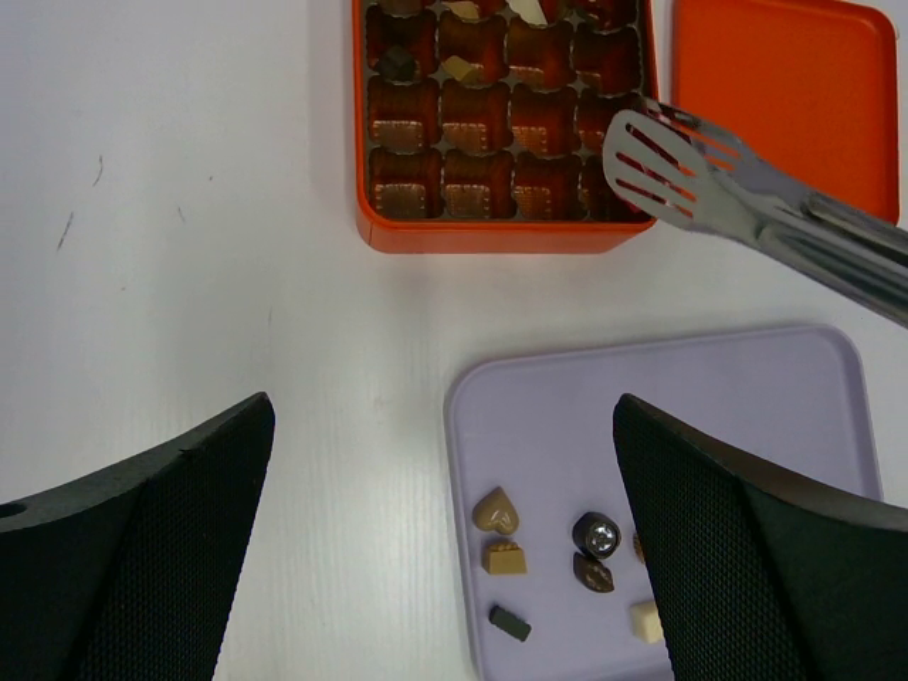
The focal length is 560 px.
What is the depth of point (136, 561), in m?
0.085
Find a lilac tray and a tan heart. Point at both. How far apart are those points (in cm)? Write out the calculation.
Lilac tray: pixel (776, 393), depth ≈ 39.8 cm
Tan heart: pixel (493, 514), depth ≈ 34.5 cm
Difference in the image plane ≈ 22.0 cm
Depth difference = 39.8 - 34.5 = 5.3 cm
Straight-line distance = sqrt(difference in the image plane^2 + depth difference^2) = sqrt(22.0^2 + 5.3^2) = 22.6 cm
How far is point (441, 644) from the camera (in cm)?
34.3
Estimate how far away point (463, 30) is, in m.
0.349
